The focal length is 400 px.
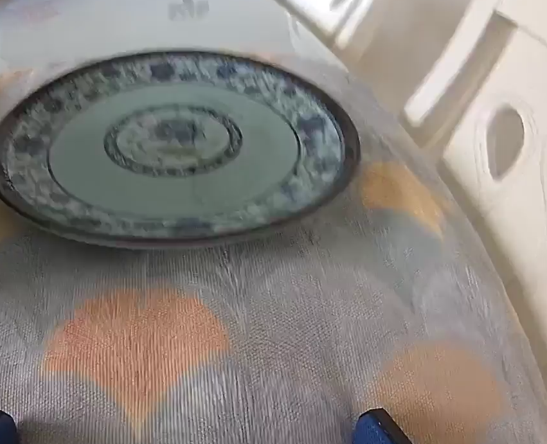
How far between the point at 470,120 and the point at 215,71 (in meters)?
0.202

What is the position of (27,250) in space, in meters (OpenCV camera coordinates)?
(-0.094, 0.008, 0.132)

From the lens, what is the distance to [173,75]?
8.91 inches

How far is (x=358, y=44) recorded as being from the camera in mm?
467

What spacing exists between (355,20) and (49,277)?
20.00 inches

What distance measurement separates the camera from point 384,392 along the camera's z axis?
0.119m

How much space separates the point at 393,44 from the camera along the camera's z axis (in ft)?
1.334

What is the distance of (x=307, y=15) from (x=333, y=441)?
0.642 metres

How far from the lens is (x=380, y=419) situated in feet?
0.322

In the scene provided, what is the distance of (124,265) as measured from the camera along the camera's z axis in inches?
5.34

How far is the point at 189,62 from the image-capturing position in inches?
9.13

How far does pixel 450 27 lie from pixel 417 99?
8.2cm

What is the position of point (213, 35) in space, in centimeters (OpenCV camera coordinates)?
(-4.6, -17.7, 34.1)

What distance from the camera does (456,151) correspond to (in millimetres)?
295

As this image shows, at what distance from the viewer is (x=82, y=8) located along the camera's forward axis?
15.91 inches

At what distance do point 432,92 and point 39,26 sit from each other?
404 millimetres

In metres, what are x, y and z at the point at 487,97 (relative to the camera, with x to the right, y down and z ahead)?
(0.175, -0.106, 0.276)
